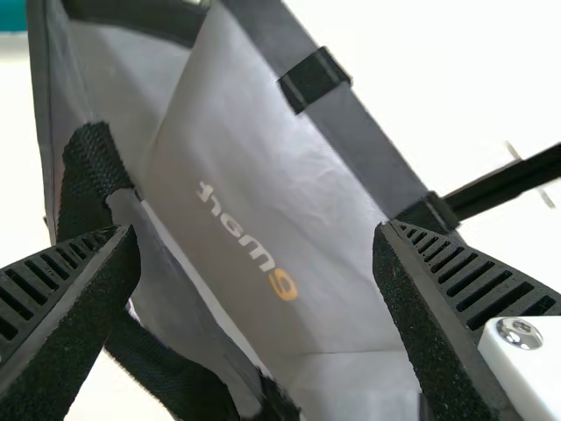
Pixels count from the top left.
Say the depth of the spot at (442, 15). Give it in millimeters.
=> 425 mm
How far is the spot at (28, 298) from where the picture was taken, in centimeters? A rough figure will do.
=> 7 cm
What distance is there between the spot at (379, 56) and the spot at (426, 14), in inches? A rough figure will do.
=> 3 in
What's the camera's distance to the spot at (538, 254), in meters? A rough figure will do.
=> 0.44 m
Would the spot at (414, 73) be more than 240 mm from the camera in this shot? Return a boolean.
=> true
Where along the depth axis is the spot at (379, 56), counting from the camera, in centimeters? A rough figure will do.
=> 50 cm
